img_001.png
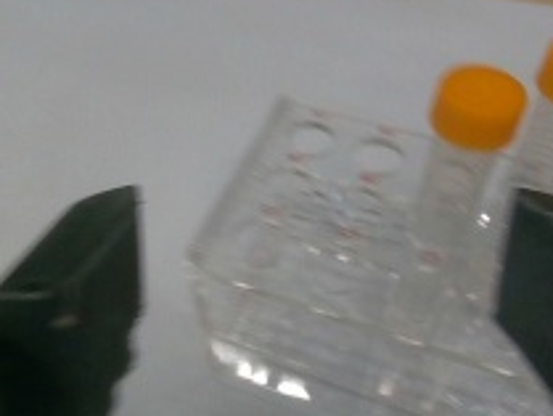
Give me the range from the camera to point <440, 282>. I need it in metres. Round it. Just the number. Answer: 0.16
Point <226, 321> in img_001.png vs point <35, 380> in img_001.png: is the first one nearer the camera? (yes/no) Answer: no
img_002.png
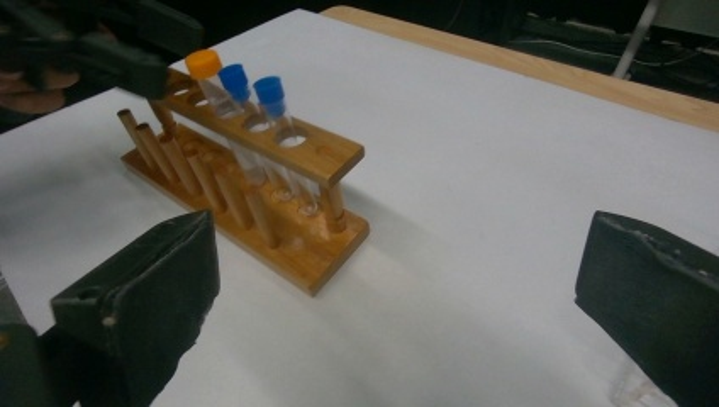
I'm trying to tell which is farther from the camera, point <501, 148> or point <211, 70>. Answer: point <501, 148>
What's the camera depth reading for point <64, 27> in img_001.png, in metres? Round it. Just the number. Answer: 0.37
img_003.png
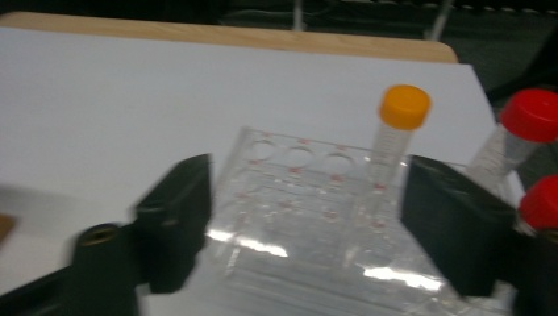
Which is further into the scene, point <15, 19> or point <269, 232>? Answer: point <15, 19>
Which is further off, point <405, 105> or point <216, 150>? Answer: point <216, 150>
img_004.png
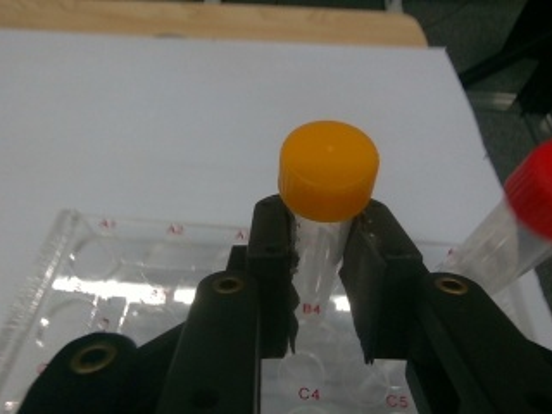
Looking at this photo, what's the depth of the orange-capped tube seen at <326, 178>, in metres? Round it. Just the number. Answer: 0.06
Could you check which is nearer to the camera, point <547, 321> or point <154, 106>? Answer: point <547, 321>
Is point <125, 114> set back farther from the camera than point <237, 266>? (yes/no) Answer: yes
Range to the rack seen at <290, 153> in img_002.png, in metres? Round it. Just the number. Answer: 0.22
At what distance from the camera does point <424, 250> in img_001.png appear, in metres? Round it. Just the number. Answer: 0.17
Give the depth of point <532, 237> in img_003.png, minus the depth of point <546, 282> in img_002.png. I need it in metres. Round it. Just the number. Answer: -0.19
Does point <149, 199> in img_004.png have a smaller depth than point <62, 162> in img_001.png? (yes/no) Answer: yes
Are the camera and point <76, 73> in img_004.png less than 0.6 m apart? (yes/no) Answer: yes
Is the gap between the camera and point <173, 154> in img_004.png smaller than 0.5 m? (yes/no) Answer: yes
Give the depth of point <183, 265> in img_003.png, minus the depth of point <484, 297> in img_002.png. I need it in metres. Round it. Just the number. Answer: -0.17
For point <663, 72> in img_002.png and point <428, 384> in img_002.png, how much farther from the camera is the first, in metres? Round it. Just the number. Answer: 1.35
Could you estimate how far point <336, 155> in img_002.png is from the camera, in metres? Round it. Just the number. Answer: 0.22
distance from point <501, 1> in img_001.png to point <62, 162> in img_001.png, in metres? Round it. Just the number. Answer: 0.30
